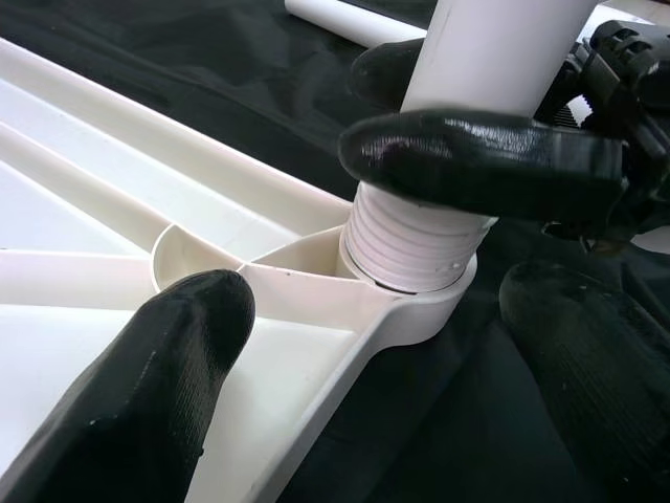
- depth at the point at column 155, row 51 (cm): 31
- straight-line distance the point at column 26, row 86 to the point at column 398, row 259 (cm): 25
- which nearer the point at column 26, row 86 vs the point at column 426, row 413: point at column 426, row 413
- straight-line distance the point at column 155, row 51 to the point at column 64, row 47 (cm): 6
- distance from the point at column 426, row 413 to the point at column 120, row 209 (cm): 16
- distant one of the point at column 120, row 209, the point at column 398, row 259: point at column 120, row 209
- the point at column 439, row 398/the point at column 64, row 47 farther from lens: point at column 64, row 47
